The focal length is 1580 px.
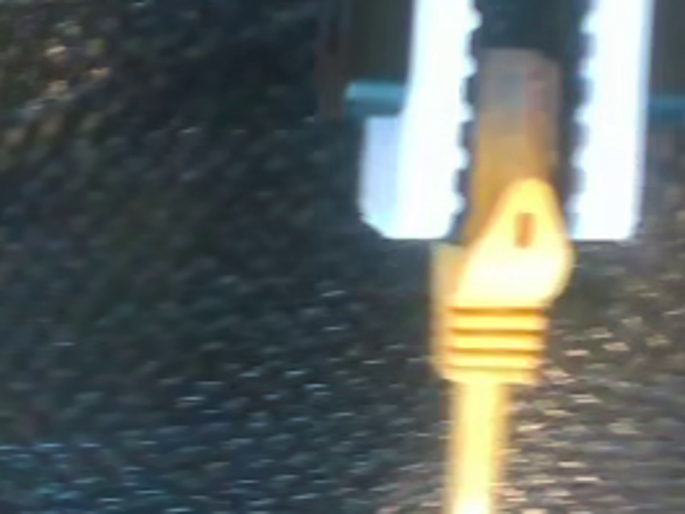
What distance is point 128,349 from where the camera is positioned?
0.491 meters

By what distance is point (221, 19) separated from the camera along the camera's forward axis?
489 mm

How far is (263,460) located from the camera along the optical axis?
48.8 cm

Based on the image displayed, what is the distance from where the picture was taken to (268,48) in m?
0.488

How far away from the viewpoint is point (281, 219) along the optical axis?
1.605ft

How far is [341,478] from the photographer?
487 millimetres

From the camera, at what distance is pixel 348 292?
48.8 centimetres

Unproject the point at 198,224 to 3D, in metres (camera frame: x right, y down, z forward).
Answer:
(-0.044, -0.010, 0.490)

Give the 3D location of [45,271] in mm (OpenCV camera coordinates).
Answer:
(-91, 4, 492)

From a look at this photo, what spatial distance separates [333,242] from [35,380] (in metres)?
0.100

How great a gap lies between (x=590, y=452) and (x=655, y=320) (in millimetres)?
45

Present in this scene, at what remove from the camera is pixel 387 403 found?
0.487 metres

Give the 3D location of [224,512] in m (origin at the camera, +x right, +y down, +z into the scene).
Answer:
(-0.035, 0.077, 0.487)

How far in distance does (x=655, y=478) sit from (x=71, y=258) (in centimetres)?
19.1

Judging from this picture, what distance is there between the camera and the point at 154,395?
0.490m

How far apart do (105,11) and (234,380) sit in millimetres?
121

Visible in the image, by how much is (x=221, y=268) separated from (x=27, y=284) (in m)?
0.060

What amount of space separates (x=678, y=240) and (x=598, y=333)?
38mm
